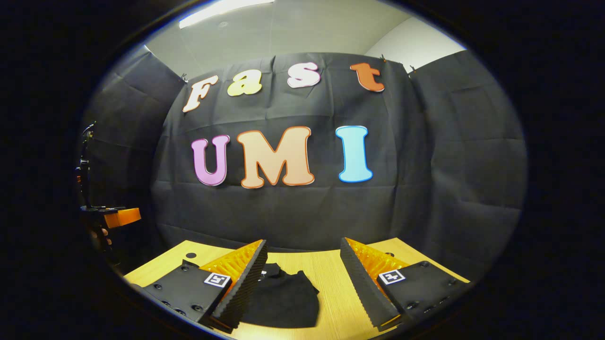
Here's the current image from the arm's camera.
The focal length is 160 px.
The spot at pixel (247, 199) and the garment seen at (283, 297): which of them is farther from the lens? Use a full sentence.
=> Checking the spot at pixel (247, 199) against the garment seen at (283, 297), the farther from the camera turns out to be the spot at pixel (247, 199).
How distant is the spot at pixel (327, 272) from the garment seen at (283, 297)? Reply in plain English.
=> Straight-line distance, the garment seen at (283, 297) to the spot at pixel (327, 272): 0.209 m.
Estimate the distance from the camera to the spot at pixel (310, 296). Use a full sentence.
=> The spot at pixel (310, 296) has a depth from the camera of 0.339 m.
How far would I have to move to get from the spot at pixel (224, 105) to the spot at pixel (321, 255) in a straight line? Use a full sentence.
=> The real-world distance between the spot at pixel (224, 105) and the spot at pixel (321, 255) is approximately 1.029 m.
Quick check: how far is the spot at pixel (230, 173) from the spot at pixel (310, 296)? Use a full sentence.
=> The actual distance between the spot at pixel (230, 173) and the spot at pixel (310, 296) is close to 0.706 m.
More than 0.7 m between the camera and the spot at pixel (321, 276)? (yes/no)
=> no
